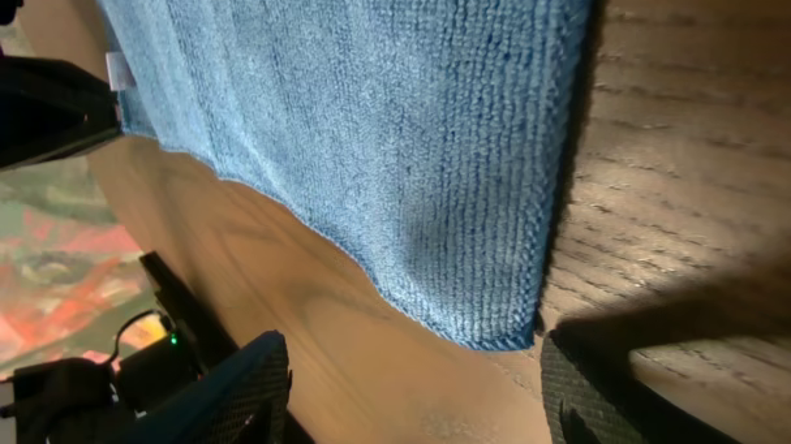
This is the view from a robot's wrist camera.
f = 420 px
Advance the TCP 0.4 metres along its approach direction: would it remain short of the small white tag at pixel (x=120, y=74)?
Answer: no
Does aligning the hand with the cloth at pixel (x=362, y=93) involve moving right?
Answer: no
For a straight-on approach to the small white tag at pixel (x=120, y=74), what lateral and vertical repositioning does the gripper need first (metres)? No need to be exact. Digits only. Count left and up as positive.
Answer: (0.18, 0.04)
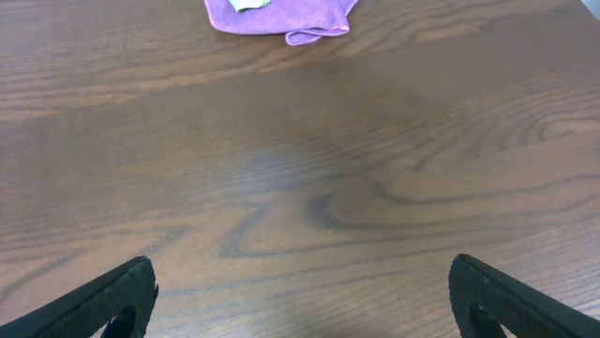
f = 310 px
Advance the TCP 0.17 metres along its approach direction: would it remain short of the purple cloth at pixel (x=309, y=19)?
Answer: yes
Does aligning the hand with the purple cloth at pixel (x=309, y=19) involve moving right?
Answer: yes
